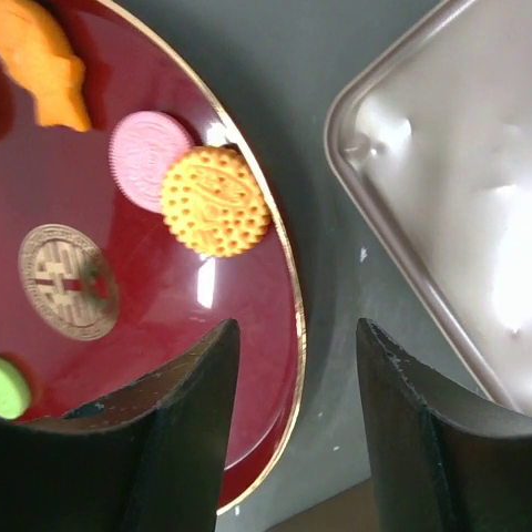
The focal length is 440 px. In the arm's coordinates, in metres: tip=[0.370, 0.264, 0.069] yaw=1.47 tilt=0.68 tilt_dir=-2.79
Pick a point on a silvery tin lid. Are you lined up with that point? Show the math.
Silvery tin lid: pixel (507, 200)
Where the gripper would land if it went straight down: (337, 284)
Gap right in the image ≈ 0.066 m
Gap up in the image ≈ 0.041 m
Image right, in the arm's axes = (cos(yaw), sin(yaw)) = (cos(1.47), sin(1.47)) = (0.101, 0.995)
Image up, in the arm's axes = (-sin(yaw), cos(yaw)) = (-0.995, 0.101)
Move = gap right × image right + gap up × image up = 0.066 × (0.101, 0.995) + 0.041 × (-0.995, 0.101) = (-0.034, 0.070) m
Target = tip + move = (0.370, 0.264) + (-0.034, 0.070) = (0.336, 0.334) m
Distance to move = √((-0.034)² + 0.070²) = 0.078 m
Lined up (within 0.02 m)? 0.078 ≥ 0.02, so no
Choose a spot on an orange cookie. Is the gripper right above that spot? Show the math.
Orange cookie: pixel (215, 202)
Where the gripper would land if it went straight down: (337, 284)
Gap right in the image ≈ -0.049 m
Gap up in the image ≈ 0.037 m
Image right, in the arm's axes = (cos(yaw), sin(yaw)) = (cos(1.47), sin(1.47)) = (0.101, 0.995)
Image up, in the arm's axes = (-sin(yaw), cos(yaw)) = (-0.995, 0.101)
Move = gap right × image right + gap up × image up = -0.049 × (0.101, 0.995) + 0.037 × (-0.995, 0.101) = (-0.042, -0.045) m
Target = tip + move = (0.370, 0.264) + (-0.042, -0.045) = (0.328, 0.219) m
Distance to move = √((-0.042)² + (-0.045)²) = 0.062 m
Lined up (within 0.02 m)? 0.062 ≥ 0.02, so no
